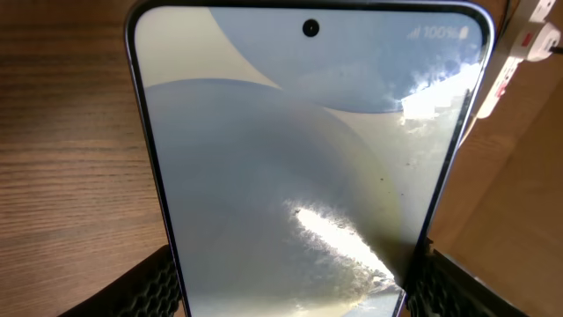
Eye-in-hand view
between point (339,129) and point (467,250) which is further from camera point (467,250)
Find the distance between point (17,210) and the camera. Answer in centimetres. 19.0
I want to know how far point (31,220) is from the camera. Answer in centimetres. 19.8
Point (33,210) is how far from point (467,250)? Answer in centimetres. 111.8
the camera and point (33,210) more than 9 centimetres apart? yes
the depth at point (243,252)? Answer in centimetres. 8.6
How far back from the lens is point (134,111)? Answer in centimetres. 20.1
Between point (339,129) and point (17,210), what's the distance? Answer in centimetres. 23.2
